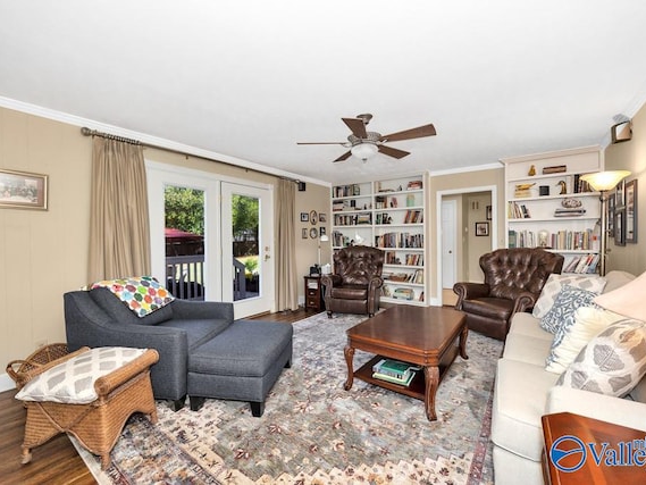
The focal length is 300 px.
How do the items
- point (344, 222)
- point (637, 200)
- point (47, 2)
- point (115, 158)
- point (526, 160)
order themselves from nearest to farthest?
1. point (47, 2)
2. point (637, 200)
3. point (115, 158)
4. point (526, 160)
5. point (344, 222)

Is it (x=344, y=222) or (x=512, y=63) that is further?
(x=344, y=222)

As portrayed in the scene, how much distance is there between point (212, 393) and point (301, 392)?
66 centimetres

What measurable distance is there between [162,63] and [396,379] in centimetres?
272

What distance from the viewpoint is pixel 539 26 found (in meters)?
1.61

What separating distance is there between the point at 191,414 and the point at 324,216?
4416mm

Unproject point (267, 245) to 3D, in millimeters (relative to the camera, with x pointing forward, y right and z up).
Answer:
(4845, -909, -56)

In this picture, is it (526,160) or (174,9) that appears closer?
(174,9)

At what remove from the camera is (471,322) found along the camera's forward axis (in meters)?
3.45

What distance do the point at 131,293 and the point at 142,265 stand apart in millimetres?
801

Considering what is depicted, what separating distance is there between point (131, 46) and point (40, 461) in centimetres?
241

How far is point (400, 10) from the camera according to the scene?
4.91 ft

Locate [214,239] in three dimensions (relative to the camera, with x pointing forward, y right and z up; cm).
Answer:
(401, -147, 5)

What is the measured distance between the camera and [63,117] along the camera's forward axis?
8.85 ft

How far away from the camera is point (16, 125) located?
248 centimetres

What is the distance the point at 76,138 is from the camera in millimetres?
2811

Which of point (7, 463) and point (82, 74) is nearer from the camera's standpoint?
point (7, 463)

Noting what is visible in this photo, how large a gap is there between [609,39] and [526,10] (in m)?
0.68

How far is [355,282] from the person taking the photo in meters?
4.81

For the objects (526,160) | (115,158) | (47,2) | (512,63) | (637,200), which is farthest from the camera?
(526,160)

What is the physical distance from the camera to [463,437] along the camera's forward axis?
1775 mm

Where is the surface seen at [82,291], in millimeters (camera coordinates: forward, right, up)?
(2284, -1849, -375)

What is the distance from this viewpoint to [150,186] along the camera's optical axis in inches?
132
